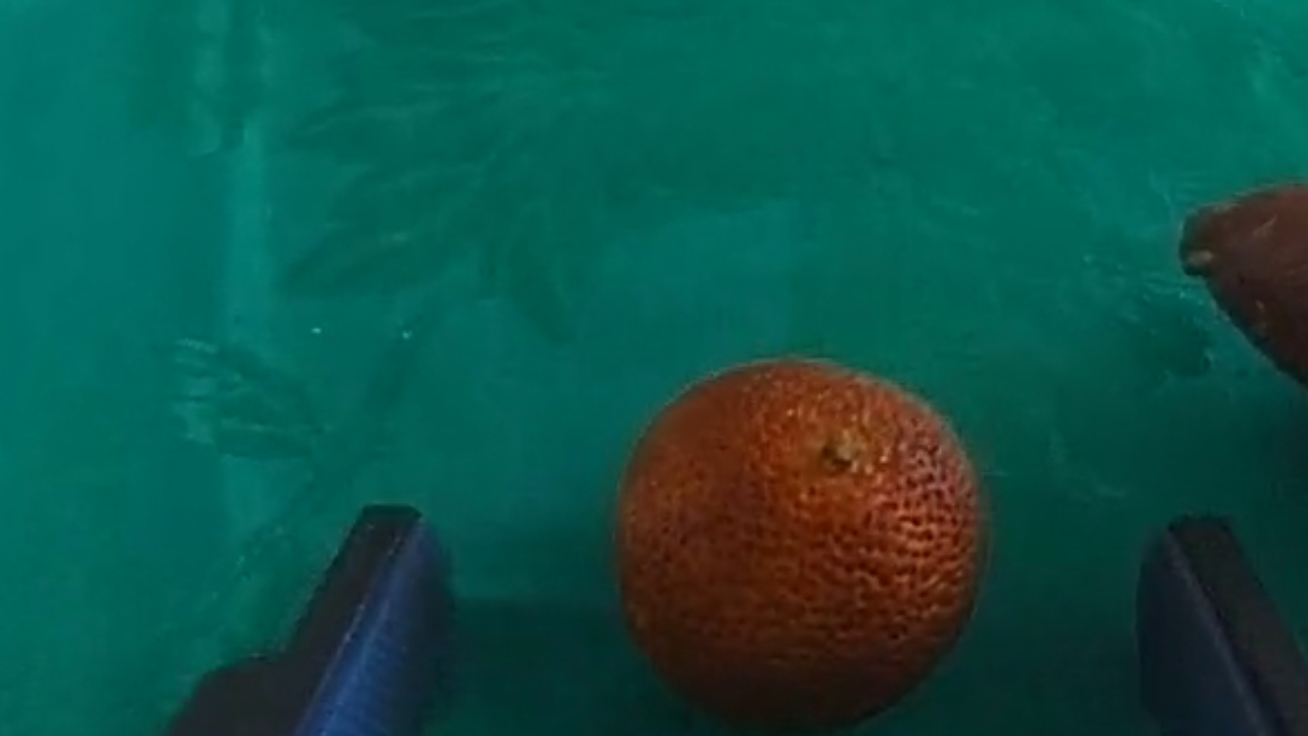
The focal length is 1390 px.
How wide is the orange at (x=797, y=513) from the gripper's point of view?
3.0 centimeters
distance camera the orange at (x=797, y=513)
10.6 centimeters
